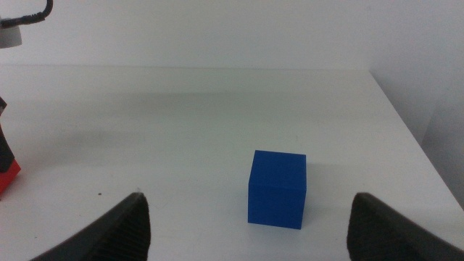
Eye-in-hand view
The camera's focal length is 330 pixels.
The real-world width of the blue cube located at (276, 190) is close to 0.049 m.
